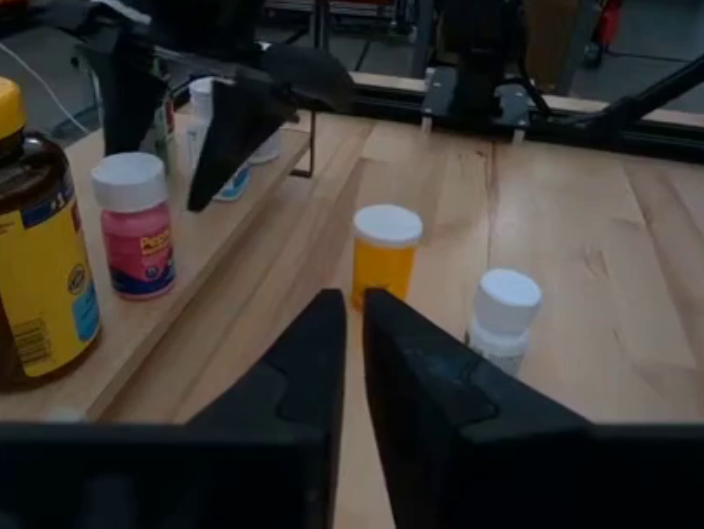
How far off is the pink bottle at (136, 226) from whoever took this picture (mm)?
300
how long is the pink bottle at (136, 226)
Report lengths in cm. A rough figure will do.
8
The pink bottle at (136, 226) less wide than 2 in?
Yes.
